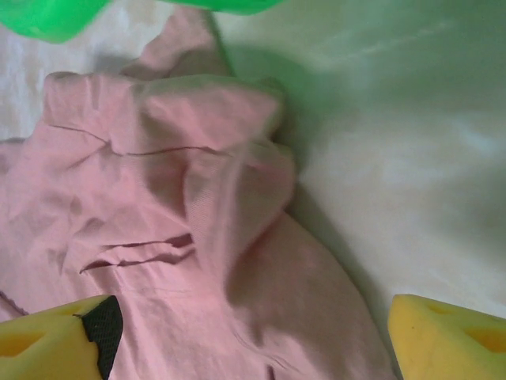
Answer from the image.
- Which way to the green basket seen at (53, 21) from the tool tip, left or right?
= left
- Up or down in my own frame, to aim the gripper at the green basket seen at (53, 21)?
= up
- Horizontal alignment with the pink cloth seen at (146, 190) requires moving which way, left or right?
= left
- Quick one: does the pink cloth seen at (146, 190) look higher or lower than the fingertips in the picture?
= higher
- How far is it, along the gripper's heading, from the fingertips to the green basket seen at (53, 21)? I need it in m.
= 0.023
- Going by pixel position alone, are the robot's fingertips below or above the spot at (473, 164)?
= below
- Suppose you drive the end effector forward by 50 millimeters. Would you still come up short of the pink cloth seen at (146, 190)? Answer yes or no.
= yes
